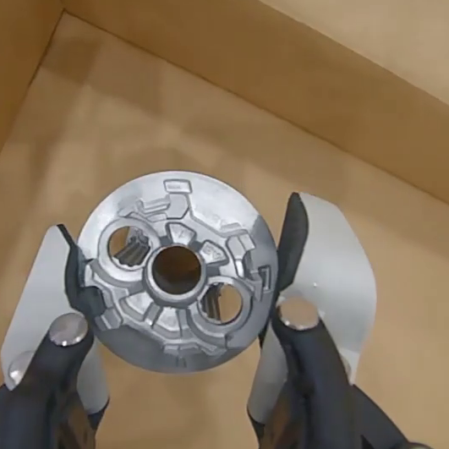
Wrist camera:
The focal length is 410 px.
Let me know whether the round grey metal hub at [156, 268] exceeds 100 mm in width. no
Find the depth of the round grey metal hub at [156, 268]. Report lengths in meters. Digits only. 0.107
